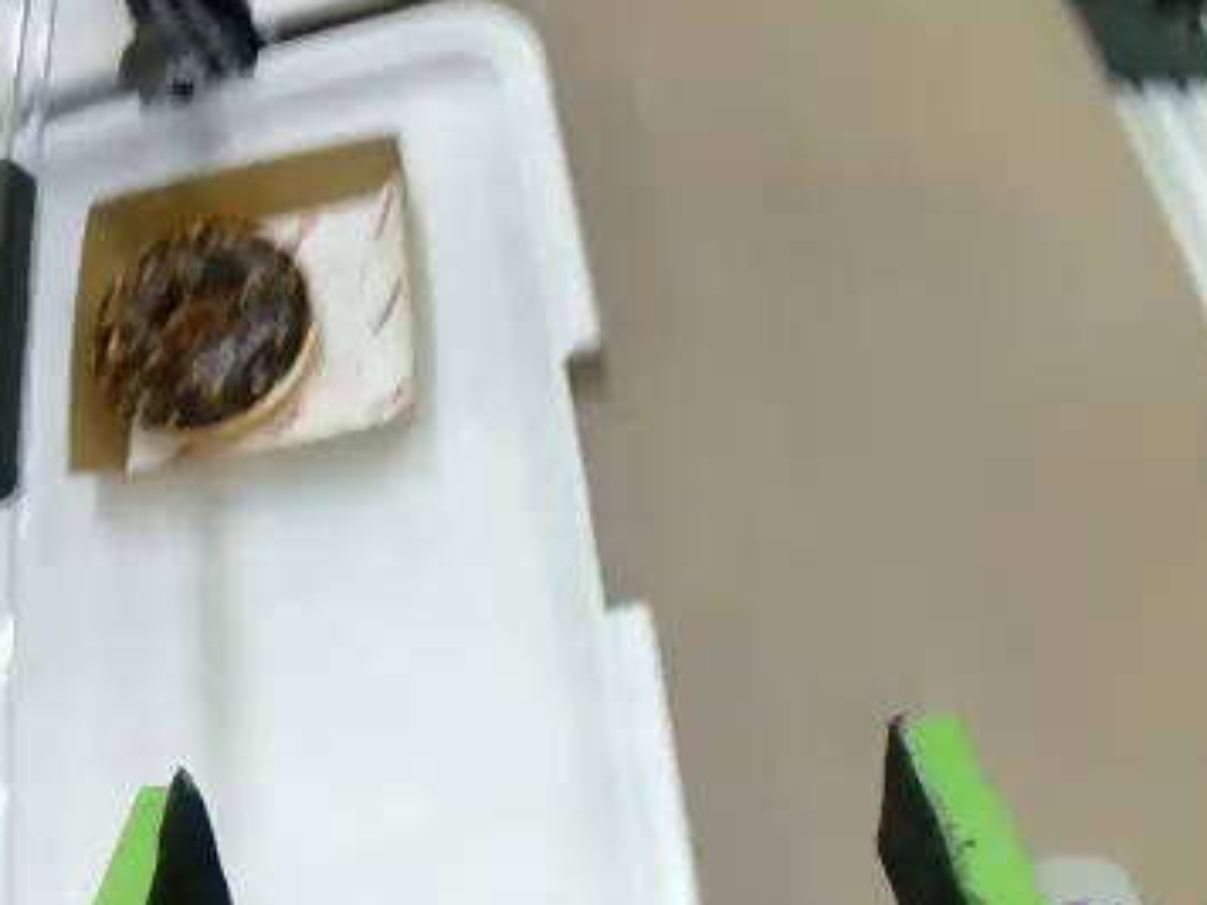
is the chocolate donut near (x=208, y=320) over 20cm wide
no
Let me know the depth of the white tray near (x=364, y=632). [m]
Roughly 0.439m.
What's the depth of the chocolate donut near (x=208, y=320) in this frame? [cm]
Close to 47.4cm.
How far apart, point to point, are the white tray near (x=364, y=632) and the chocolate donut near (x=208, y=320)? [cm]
Close to 13.6cm.
